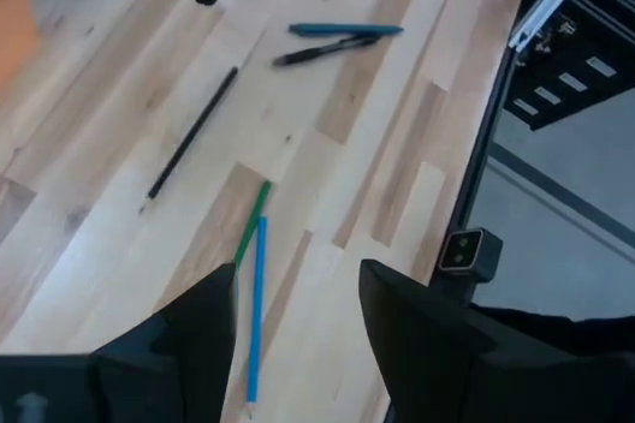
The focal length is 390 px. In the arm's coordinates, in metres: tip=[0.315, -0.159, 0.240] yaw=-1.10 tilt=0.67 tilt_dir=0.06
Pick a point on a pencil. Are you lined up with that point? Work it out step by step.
Pencil: at (253, 381)
Spot straight below the gripper: (188, 302)
Error right in the picture ≈ 0.057 m
Error up in the picture ≈ -0.066 m
Picture right, in the arm's axes = (cos(yaw), sin(yaw)) = (cos(-1.10), sin(-1.10)) = (0.454, -0.891)
Picture up, in the arm's axes = (-sin(yaw), cos(yaw)) = (0.891, 0.454)
Move = error right × picture right + error up × picture up = 0.057 × (0.454, -0.891) + (-0.066) × (0.891, 0.454) = (-0.033, -0.081) m
New position = tip + move = (0.315, -0.159) + (-0.033, -0.081) = (0.282, -0.240) m
Distance to move = √((-0.033)² + (-0.081)²) = 0.087 m
Lined up (within 0.02 m)? 0.087 ≥ 0.02, so no
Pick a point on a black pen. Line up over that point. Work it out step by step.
Black pen: at (360, 40)
Spot straight below the gripper: (188, 302)
Error right in the picture ≈ 0.178 m
Error up in the picture ≈ 0.293 m
Picture right, in the arm's axes = (cos(yaw), sin(yaw)) = (cos(-1.10), sin(-1.10)) = (0.454, -0.891)
Picture up, in the arm's axes = (-sin(yaw), cos(yaw)) = (0.891, 0.454)
Move = error right × picture right + error up × picture up = 0.178 × (0.454, -0.891) + 0.293 × (0.891, 0.454) = (0.342, -0.026) m
New position = tip + move = (0.315, -0.159) + (0.342, -0.026) = (0.657, -0.185) m
Distance to move = √(0.342² + (-0.026)²) = 0.343 m
Lined up before moving (within 0.02 m)? 0.343 ≥ 0.02, so no
